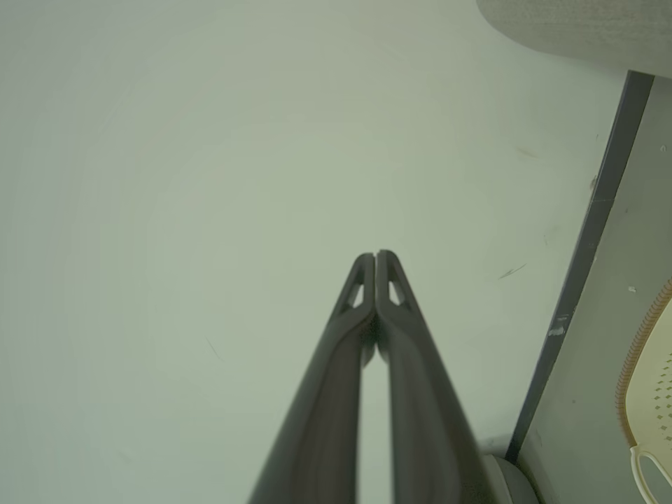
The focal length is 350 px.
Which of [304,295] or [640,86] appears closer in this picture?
[640,86]

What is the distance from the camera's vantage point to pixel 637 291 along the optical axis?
1.787 ft

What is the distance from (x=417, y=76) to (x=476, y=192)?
210 mm

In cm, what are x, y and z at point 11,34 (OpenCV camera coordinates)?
(-36.7, -24.6, 39.7)

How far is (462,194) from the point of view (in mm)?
558

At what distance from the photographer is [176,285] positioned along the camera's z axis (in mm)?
635

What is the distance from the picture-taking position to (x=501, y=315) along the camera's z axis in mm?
737

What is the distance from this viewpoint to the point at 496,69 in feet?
1.46

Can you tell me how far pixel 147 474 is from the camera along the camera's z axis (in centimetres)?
101.5

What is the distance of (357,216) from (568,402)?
67.9cm

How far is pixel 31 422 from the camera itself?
822mm

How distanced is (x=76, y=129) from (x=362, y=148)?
0.38 meters

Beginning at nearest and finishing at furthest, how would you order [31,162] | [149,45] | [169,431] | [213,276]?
1. [149,45]
2. [31,162]
3. [213,276]
4. [169,431]

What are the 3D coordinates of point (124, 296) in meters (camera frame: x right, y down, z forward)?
(-0.366, 0.077, 0.632)

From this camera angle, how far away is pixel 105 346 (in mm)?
694

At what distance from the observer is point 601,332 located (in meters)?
0.64

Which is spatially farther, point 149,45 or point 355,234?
point 355,234

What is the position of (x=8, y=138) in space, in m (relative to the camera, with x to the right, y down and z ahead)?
(-0.426, -0.147, 0.465)

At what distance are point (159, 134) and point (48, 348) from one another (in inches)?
19.69

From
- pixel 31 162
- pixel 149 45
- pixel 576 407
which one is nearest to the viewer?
pixel 149 45

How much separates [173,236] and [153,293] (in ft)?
0.43

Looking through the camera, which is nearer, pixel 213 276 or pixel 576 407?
pixel 213 276

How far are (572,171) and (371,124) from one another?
1.127ft
